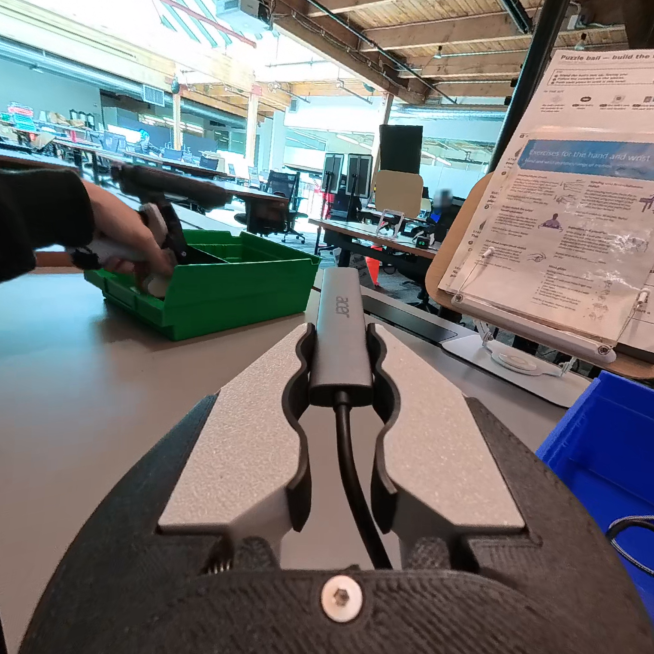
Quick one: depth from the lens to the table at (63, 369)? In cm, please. Approx. 36.1 centimeters
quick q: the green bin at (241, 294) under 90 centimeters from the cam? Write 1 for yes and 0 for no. 1
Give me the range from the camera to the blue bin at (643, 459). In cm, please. Approx. 30.9 centimeters
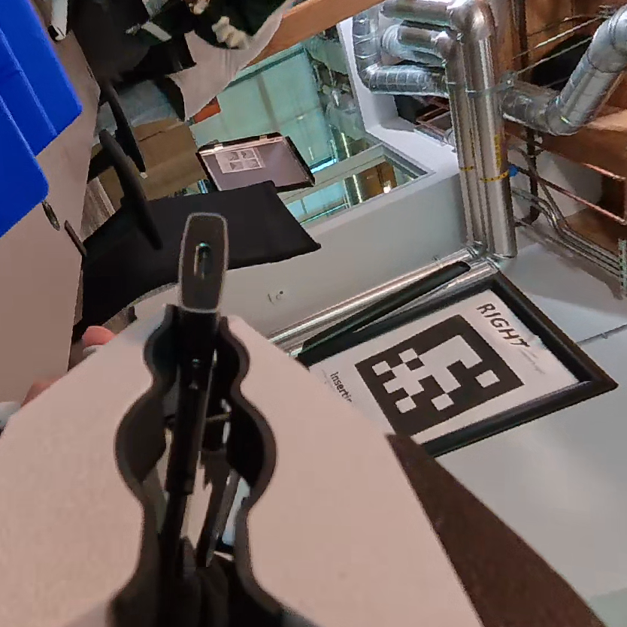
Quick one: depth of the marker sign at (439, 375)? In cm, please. Approx. 78.8 centimeters
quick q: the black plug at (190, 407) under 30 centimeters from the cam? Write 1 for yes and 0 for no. 1
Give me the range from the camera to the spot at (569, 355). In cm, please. Approx. 75.5 centimeters
